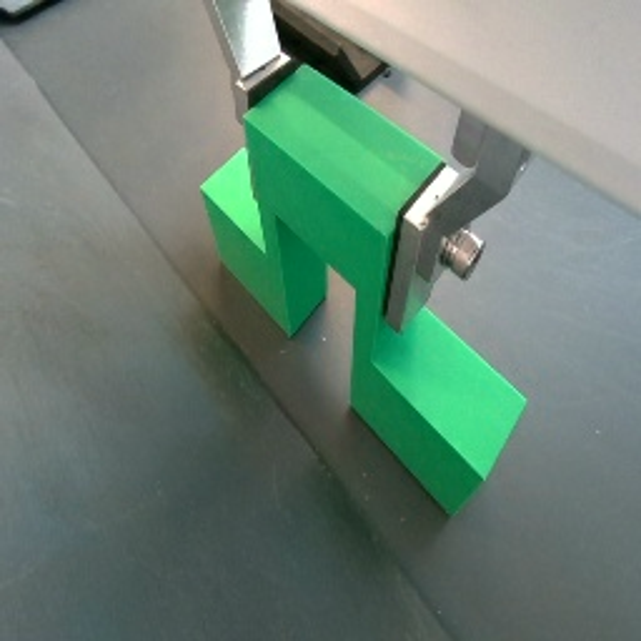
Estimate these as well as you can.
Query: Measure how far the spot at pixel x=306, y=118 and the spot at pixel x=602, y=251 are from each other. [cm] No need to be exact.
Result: 20 centimetres
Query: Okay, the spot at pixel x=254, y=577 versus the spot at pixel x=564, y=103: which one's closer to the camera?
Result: the spot at pixel x=564, y=103
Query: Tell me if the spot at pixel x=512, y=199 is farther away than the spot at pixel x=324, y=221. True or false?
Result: true
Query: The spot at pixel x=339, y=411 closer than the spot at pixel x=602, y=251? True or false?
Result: true
